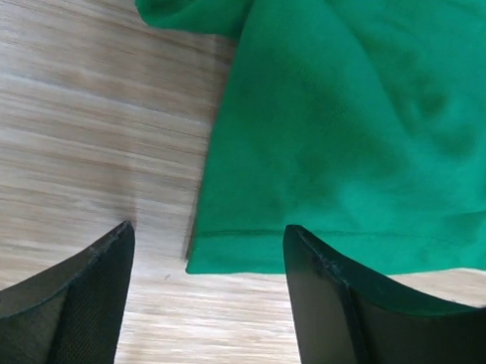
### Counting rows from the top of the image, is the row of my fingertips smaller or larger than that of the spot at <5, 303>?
The row number is smaller for the fingertips.

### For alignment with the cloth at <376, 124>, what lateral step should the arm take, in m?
That's 0.061 meters right.

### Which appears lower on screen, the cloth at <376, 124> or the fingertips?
The fingertips are lower in the image.

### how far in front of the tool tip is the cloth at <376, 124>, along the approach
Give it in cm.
2.6 centimeters forward.

